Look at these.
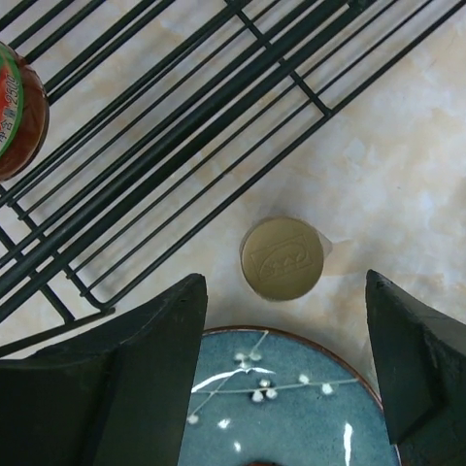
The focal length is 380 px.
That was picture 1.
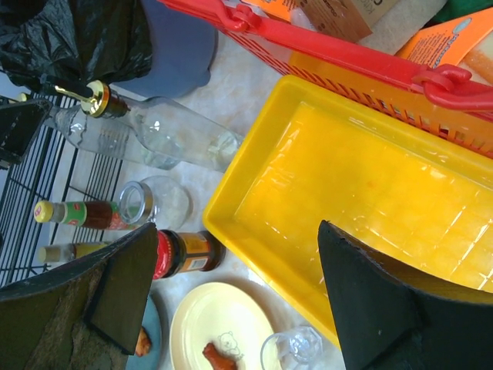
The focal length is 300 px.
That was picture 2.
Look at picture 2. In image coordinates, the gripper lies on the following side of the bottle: right.
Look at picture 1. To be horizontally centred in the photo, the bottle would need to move right.
